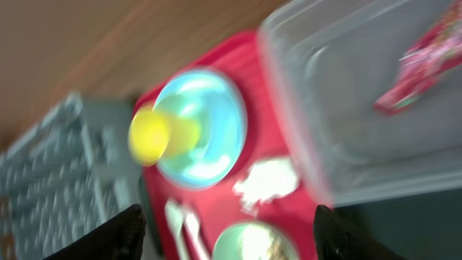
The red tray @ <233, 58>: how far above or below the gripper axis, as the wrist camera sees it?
2.1 cm up
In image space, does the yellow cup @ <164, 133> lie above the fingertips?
yes
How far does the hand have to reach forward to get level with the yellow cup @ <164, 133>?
20.7 cm
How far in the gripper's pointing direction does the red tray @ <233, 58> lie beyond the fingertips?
30.1 cm
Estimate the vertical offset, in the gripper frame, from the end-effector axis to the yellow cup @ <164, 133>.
6.3 cm down
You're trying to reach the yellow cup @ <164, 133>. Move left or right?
left
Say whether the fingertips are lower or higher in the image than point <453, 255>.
higher
